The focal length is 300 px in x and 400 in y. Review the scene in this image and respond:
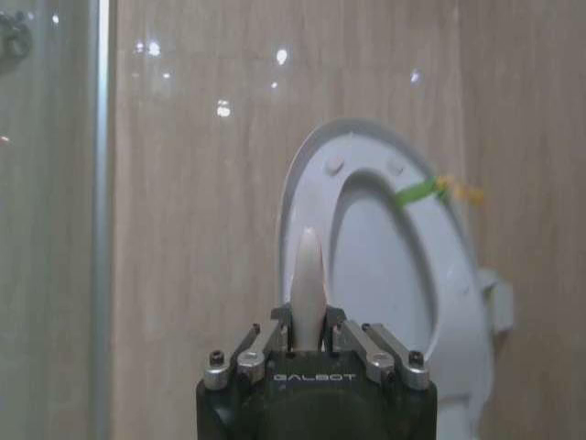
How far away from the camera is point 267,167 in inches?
33.14

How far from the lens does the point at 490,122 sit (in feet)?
2.961

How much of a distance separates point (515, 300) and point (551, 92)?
1.350 ft

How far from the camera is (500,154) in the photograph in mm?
867

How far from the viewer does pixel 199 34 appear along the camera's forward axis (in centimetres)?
83.6

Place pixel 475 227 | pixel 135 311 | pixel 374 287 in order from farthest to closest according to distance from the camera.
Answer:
pixel 475 227, pixel 135 311, pixel 374 287

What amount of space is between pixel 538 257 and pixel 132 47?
113.5 cm

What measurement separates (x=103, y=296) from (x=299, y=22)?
2.560ft

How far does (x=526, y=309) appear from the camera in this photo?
2.581ft

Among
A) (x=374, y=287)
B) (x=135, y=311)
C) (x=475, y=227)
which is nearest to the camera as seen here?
(x=374, y=287)

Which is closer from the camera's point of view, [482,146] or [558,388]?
[558,388]

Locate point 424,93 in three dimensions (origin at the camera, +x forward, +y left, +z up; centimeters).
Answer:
(97.0, -42.5, 31.8)

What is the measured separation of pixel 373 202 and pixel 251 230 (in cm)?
34.0

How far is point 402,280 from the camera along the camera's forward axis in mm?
590

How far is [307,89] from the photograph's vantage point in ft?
2.943

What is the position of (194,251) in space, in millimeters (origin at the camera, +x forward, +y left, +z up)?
(768, 256, -55)

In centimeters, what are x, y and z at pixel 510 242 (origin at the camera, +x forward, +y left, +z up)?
(83.4, -61.1, -4.1)

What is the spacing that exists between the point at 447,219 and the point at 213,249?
0.550 meters

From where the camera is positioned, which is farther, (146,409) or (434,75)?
(434,75)

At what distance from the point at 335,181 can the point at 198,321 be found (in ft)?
1.426

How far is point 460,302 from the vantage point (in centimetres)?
52.6

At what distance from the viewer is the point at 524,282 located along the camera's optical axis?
0.792 meters

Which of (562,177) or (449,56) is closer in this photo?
(562,177)
